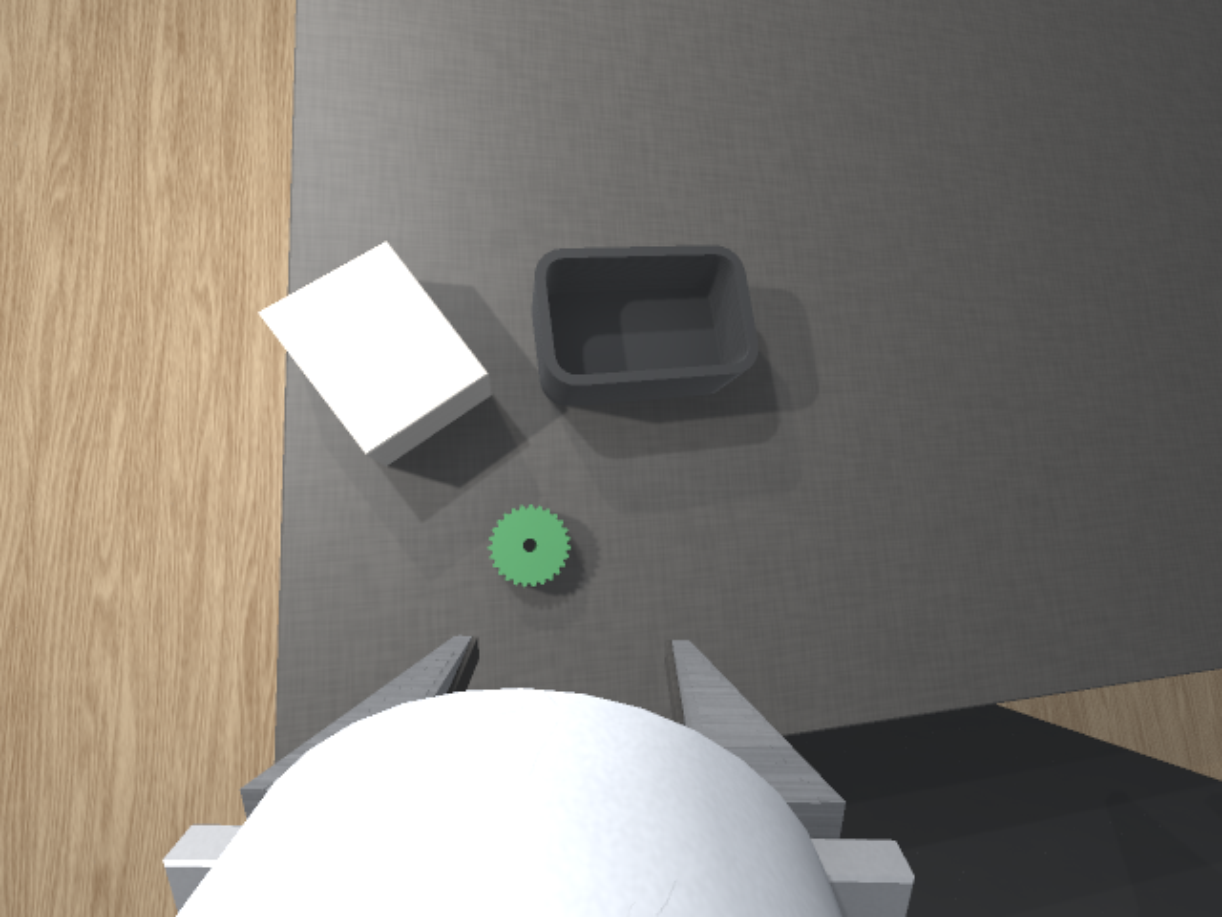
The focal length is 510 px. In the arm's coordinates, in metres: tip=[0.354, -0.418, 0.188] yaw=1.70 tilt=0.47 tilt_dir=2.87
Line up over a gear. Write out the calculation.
Gear: pixel (545, 551)
Spot straight below the gripper: (535, 582)
Gap right in the picture ≈ 0.004 m
Gap up in the picture ≈ 0.020 m
Picture right, in the arm's axes = (cos(yaw), sin(yaw)) = (cos(1.70), sin(1.70)) = (-0.129, 0.992)
Picture up, in the arm's axes = (-sin(yaw), cos(yaw)) = (-0.992, -0.129)
Move = gap right × picture right + gap up × picture up = 0.004 × (-0.129, 0.992) + 0.020 × (-0.992, -0.129) = (-0.020, 0.001) m
Target = tip + move = (0.354, -0.418) + (-0.020, 0.001) = (0.334, -0.417) m
Length of the move = √((-0.020)² + 0.001²) = 0.02002 m
Lined up before the move (within 0.02 m)? 0.02002 ≥ 0.02, so no
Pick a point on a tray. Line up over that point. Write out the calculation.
Tray: pixel (640, 323)
Spot straight below the gripper: (535, 582)
Gap right in the picture ≈ 0.066 m
Gap up in the picture ≈ 0.176 m
Picture right, in the arm's axes = (cos(yaw), sin(yaw)) = (cos(1.70), sin(1.70)) = (-0.129, 0.992)
Picture up, in the arm's axes = (-sin(yaw), cos(yaw)) = (-0.992, -0.129)
Move = gap right × picture right + gap up × picture up = 0.066 × (-0.129, 0.992) + 0.176 × (-0.992, -0.129) = (-0.183, 0.043) m
Target = tip + move = (0.354, -0.418) + (-0.183, 0.043) = (0.171, -0.375) m
Length of the move = √((-0.183)² + 0.043²) = 0.188 m
Lined up before the move (within 0.02 m)? 0.188 ≥ 0.02, so no
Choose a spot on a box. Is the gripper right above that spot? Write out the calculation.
Box: pixel (379, 354)
Spot straight below the gripper: (535, 582)
Gap right in the picture ≈ -0.092 m
Gap up in the picture ≈ 0.125 m
Picture right, in the arm's axes = (cos(yaw), sin(yaw)) = (cos(1.70), sin(1.70)) = (-0.129, 0.992)
Picture up, in the arm's axes = (-sin(yaw), cos(yaw)) = (-0.992, -0.129)
Move = gap right × picture right + gap up × picture up = -0.092 × (-0.129, 0.992) + 0.125 × (-0.992, -0.129) = (-0.112, -0.107) m
Target = tip + move = (0.354, -0.418) + (-0.112, -0.107) = (0.242, -0.525) m
Length of the move = √((-0.112)² + (-0.107)²) = 0.155 m
Lined up (within 0.02 m)? 0.155 ≥ 0.02, so no
